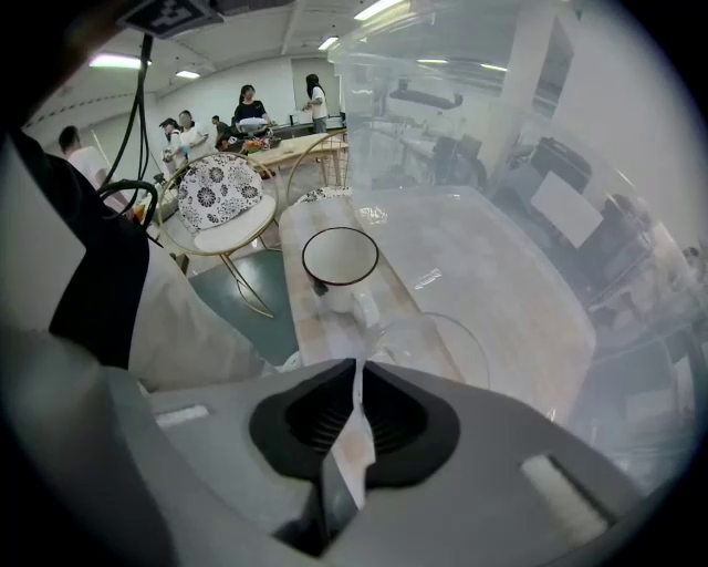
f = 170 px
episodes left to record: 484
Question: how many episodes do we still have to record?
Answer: 484 episodes

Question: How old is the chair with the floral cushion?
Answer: can't tell from the photo

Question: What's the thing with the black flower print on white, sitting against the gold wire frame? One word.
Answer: cushion

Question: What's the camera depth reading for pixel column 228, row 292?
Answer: About 96.6cm.

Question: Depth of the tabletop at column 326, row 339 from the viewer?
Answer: About 20.8cm.

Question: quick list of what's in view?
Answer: cup, clear plastic container, chairs, tables, people, ceiling lights, gripper

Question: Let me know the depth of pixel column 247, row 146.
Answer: About 103.7cm.

